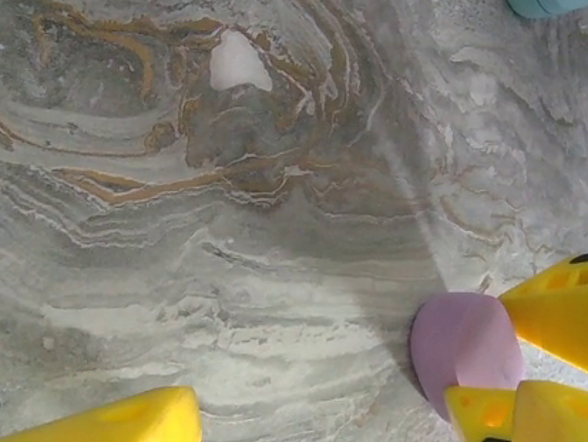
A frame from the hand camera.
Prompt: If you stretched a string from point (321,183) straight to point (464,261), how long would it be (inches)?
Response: 3.5 inches

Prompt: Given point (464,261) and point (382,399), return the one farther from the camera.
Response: Point (464,261)

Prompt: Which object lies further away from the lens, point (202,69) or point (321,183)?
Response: Point (321,183)

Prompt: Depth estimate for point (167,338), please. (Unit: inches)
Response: 6.0 inches

